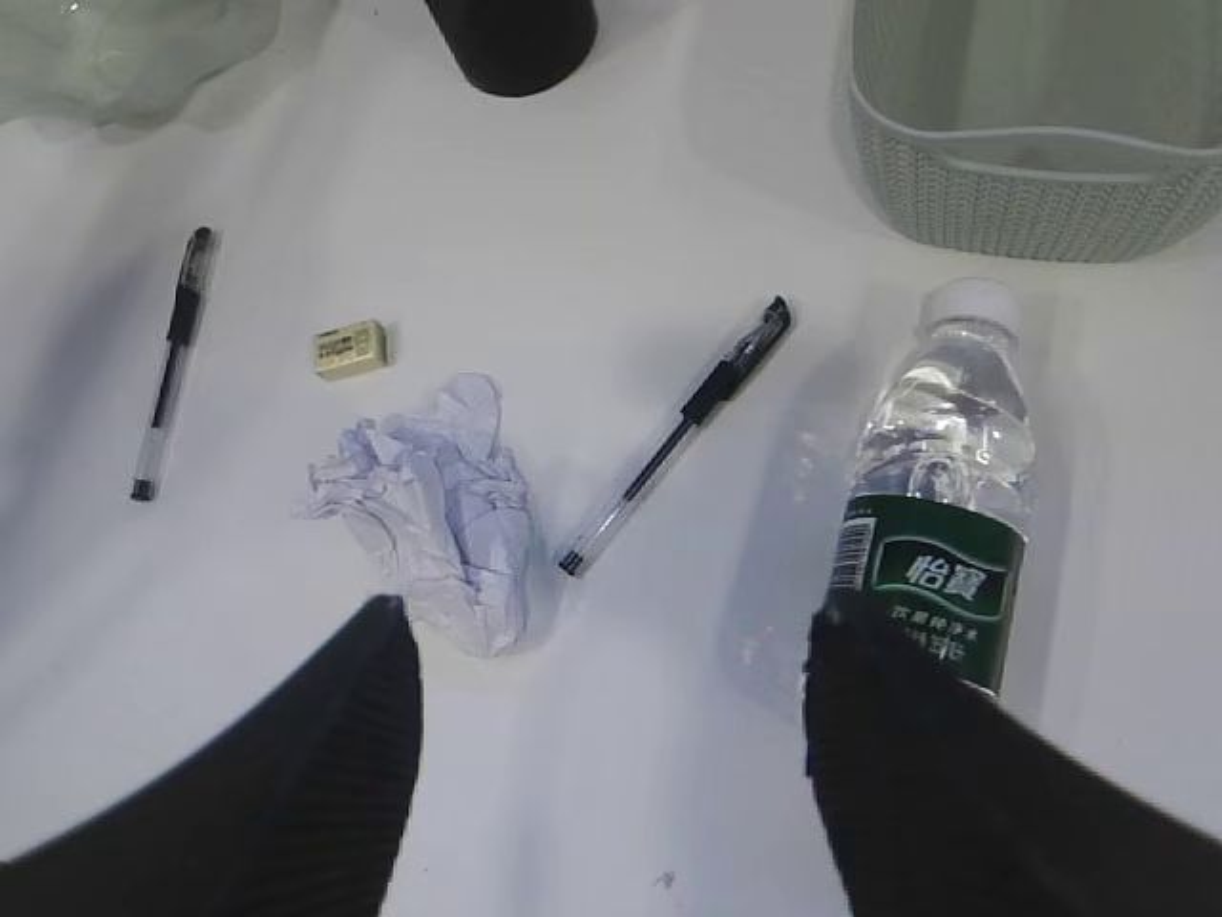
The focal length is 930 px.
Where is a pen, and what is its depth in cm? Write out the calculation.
Pixel: (745, 358)
Opposite edges: (567, 571), (786, 307)
Apparent size = √((786 − 567)² + (571 − 307)²) = 343 px
Physical size ≈ 14.7 cm
Distance from the camera = focal length × physical size ÷ apparent size = 930 × 14.7 ÷ 343 = 39.9 cm
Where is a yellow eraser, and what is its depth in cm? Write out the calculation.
Pixel: (346, 352)
Opposite edges: (314, 360), (384, 341)
Apparent size = √((384 − 314)² + (360 − 341)²) = 73 px
Physical size ≈ 3.6 cm
Distance from the camera = focal length × physical size ÷ apparent size = 930 × 3.6 ÷ 73 = 45.9 cm
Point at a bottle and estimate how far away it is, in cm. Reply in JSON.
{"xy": [940, 497], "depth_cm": 31.1}
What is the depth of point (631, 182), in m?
0.460
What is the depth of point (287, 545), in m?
0.432
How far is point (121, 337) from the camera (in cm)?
50.5
